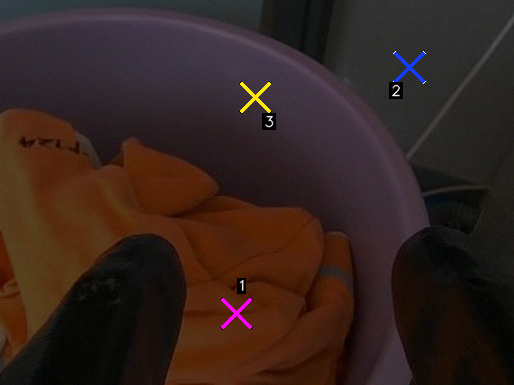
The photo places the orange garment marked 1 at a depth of 242 mm.
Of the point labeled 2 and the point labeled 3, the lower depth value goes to the point labeled 3.
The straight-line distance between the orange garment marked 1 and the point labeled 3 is 180 mm.
